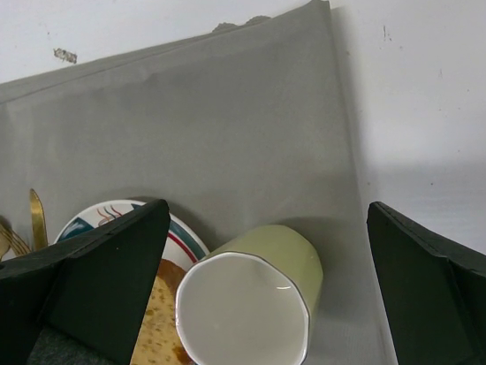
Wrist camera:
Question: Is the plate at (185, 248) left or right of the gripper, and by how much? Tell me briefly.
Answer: Roughly 80 mm left for the plate at (185, 248).

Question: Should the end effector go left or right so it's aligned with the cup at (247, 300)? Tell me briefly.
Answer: Pretty sure it's left.

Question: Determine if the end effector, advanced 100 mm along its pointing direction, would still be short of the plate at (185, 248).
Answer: Nope

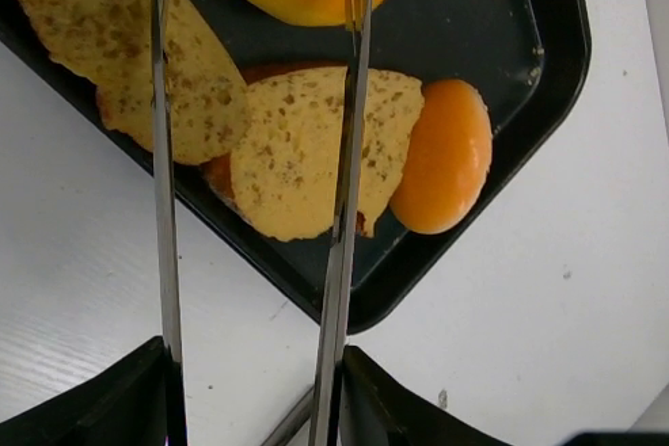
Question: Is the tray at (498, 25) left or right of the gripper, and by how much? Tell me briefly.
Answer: Roughly 135 mm right for the tray at (498, 25).

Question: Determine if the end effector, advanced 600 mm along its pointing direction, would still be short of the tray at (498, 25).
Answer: Nope

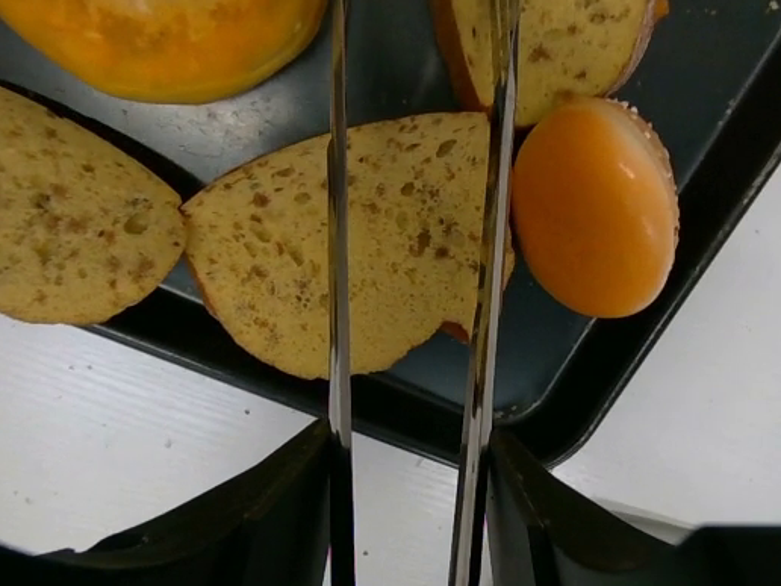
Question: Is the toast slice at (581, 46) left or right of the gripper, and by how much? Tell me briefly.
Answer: Roughly 53 mm right for the toast slice at (581, 46).

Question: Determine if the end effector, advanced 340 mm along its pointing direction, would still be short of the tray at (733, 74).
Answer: Nope

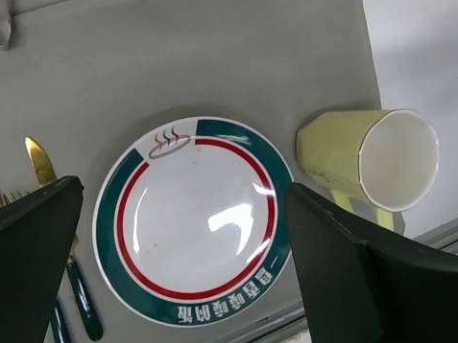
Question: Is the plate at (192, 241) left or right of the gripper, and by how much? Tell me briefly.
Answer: Roughly 2 mm right for the plate at (192, 241).

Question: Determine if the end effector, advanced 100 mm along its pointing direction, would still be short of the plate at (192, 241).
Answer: Nope

